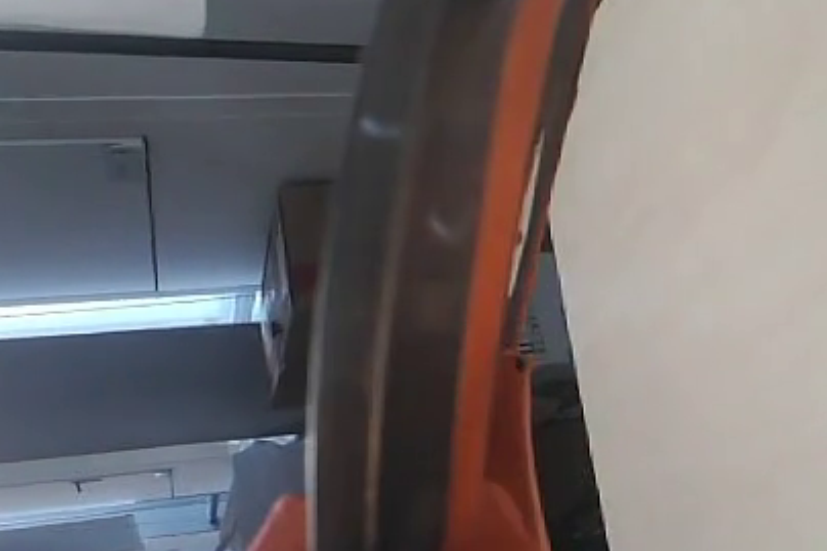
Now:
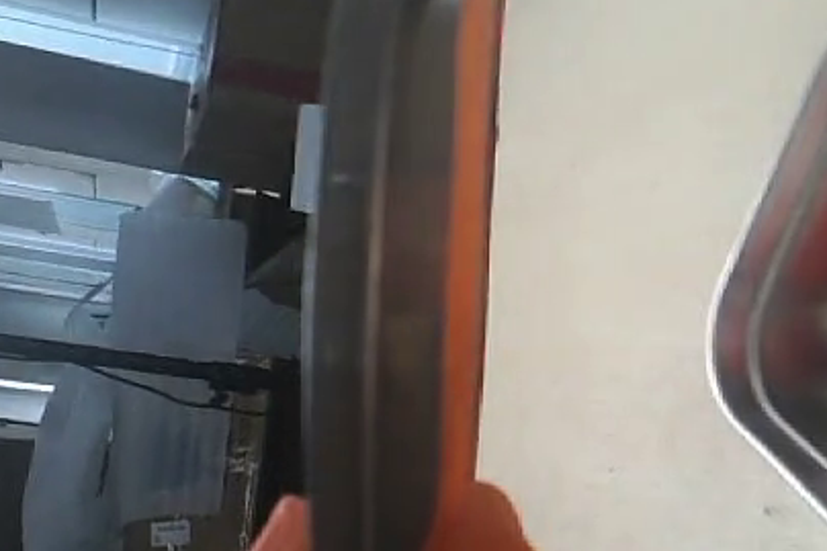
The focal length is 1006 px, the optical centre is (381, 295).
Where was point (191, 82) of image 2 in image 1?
[262, 319]
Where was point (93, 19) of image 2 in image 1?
[156, 290]
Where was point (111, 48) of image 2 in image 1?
[177, 310]
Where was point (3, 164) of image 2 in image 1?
[80, 487]
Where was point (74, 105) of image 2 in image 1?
[146, 387]
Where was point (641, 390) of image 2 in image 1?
out of view
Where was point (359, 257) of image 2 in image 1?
moved
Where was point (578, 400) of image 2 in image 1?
out of view
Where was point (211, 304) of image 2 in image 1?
hidden
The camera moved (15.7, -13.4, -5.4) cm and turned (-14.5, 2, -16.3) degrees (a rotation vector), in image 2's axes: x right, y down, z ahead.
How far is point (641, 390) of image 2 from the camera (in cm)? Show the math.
Match in image 1: out of view, so can't triangulate
Depth by eye ≈ 51.4 cm
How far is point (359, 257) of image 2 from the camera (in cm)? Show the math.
Match in image 1: it moved, so can't triangulate
Depth by eye ≈ 8.0 cm
